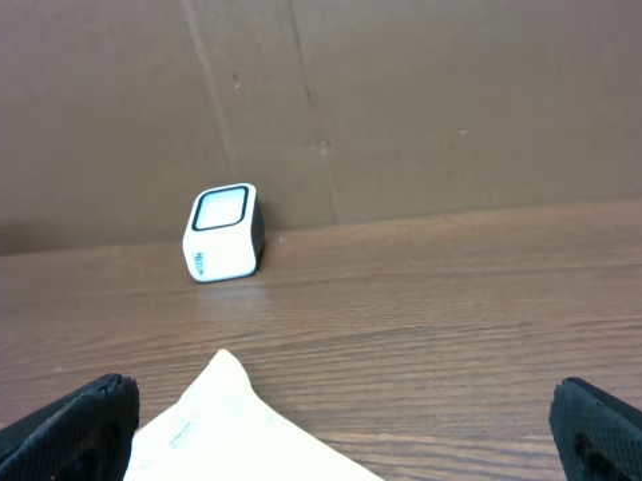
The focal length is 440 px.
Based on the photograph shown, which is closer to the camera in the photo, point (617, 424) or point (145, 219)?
point (617, 424)

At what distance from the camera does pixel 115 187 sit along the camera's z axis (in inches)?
29.22

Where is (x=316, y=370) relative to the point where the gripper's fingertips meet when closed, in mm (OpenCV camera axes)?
(-9, 79, 285)

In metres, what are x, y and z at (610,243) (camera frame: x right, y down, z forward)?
(0.320, 0.004, 0.459)

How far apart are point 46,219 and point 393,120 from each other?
2.148 feet

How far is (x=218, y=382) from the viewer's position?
1.109ft

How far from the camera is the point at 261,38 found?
57.2cm

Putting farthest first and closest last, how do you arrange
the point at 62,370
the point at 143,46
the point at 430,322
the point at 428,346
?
the point at 143,46 > the point at 62,370 > the point at 430,322 > the point at 428,346

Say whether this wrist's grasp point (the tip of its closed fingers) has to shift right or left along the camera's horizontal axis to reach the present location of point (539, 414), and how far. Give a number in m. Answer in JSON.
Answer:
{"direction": "right", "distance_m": 0.146}

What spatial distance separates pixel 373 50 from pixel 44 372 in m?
0.527

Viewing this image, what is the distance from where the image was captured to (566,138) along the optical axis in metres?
0.538

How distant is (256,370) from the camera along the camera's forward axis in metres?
0.397

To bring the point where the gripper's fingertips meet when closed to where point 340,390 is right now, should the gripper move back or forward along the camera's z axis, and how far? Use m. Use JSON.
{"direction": "forward", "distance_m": 0.257}

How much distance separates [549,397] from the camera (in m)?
0.300

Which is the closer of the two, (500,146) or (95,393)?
(95,393)

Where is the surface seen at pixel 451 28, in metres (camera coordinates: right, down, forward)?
(0.158, -0.257, 0.514)

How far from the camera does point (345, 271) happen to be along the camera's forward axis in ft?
1.728

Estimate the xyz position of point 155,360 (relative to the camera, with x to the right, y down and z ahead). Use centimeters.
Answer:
(-16.5, 12.1, 44.6)

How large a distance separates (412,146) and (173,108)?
0.354 m

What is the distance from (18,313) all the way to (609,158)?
816 millimetres

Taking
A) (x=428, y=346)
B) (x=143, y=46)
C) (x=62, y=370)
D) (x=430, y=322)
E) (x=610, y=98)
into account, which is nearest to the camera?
(x=428, y=346)

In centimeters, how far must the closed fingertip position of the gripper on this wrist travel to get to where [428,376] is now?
27.5

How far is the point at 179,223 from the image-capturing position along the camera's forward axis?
0.744 metres

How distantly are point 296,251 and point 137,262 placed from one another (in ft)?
0.872

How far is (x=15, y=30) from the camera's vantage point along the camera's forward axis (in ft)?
2.149

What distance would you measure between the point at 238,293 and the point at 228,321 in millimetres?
57

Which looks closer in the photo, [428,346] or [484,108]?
[428,346]
